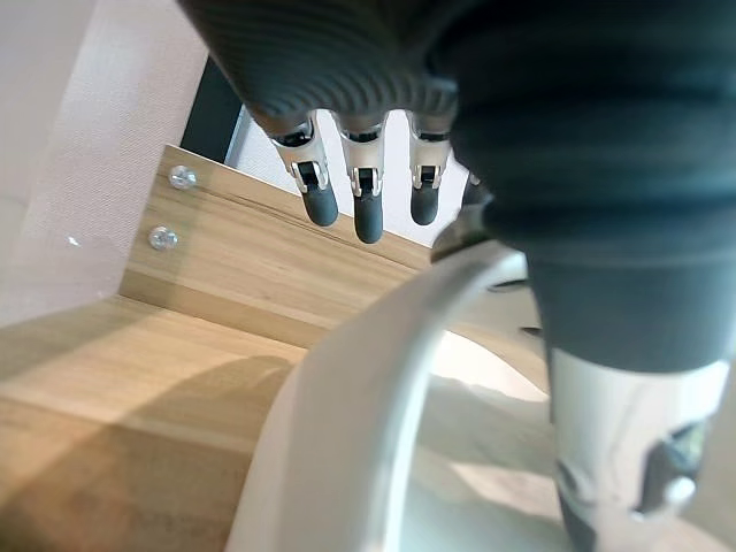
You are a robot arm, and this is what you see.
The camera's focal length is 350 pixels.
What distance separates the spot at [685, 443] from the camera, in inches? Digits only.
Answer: 2.6
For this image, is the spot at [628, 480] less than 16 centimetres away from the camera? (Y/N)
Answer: Y
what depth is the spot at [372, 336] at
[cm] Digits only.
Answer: 7.9
